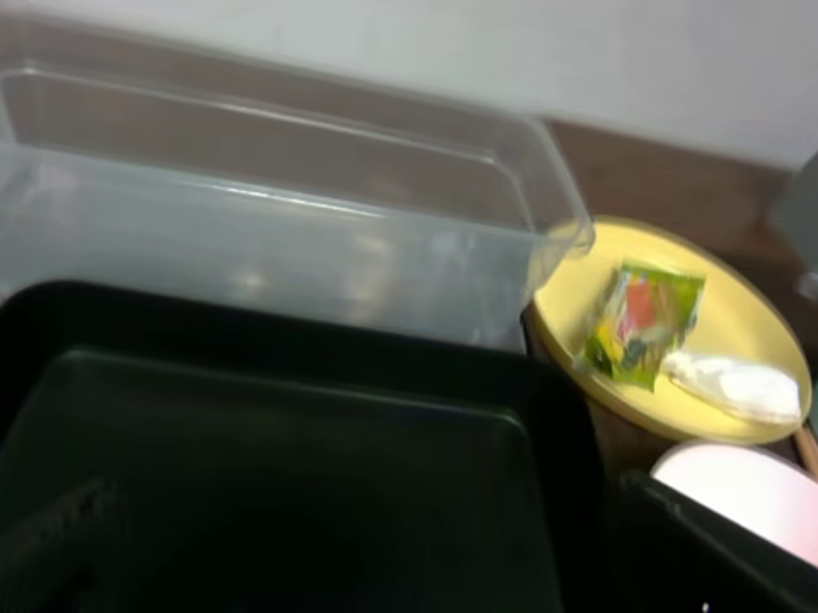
**The yellow plate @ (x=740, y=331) sits on which side of the fingers, left or right?
[1] right
[2] left**
[1] right

**Would a 5.7 cm advance of the TCP along its approach vector fall short of the black tray @ (x=350, y=469)?
[1] No
[2] Yes**
[2] Yes

**How far in front of the tool tip does the yellow plate sit along the gripper's pointing direction, ignoring sideways offset?
[1] 54.6 cm
[2] 26.1 cm
[3] 12.5 cm**
[2] 26.1 cm

